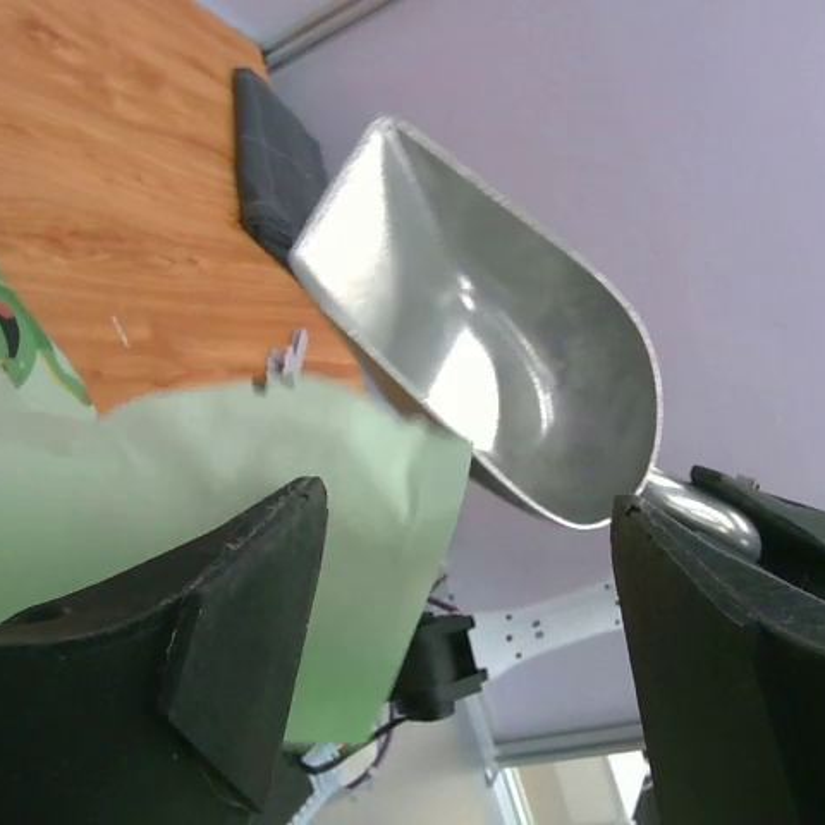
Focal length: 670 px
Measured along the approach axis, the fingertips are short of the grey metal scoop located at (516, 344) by 9 centimetres.
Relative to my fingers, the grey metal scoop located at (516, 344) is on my right.
